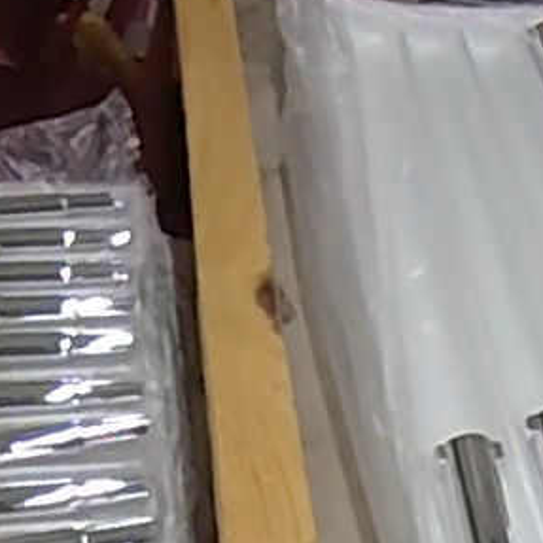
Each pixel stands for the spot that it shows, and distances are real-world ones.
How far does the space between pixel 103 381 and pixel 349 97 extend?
0.682ft

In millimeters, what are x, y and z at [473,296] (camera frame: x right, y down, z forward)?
(73, 9, 403)

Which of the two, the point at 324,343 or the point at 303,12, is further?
the point at 303,12

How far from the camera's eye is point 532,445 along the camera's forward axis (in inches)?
14.01

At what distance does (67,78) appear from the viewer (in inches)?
35.77

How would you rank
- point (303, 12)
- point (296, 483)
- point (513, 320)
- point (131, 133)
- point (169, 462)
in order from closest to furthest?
point (296, 483), point (513, 320), point (303, 12), point (169, 462), point (131, 133)

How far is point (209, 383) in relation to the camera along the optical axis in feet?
1.29

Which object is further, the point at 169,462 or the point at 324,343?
the point at 169,462

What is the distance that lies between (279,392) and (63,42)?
57.7 centimetres

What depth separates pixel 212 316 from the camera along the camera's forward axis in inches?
15.99

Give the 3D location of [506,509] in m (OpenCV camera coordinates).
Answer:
(0.070, 0.071, 0.337)

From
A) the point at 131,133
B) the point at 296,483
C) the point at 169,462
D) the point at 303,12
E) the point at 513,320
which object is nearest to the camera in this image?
the point at 296,483

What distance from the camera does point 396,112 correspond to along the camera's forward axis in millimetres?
475

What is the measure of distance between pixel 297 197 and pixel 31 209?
0.24 m

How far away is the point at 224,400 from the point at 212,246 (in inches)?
2.83

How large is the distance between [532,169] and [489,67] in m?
0.08

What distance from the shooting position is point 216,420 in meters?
0.38

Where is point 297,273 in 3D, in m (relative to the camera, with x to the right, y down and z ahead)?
(0.011, 0.001, 0.453)

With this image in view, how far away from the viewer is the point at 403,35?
0.52 metres

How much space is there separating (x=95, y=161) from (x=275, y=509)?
1.267 feet

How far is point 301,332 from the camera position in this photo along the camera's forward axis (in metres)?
0.43

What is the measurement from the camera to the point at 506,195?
0.45 m

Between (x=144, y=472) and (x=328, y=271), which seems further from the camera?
(x=144, y=472)
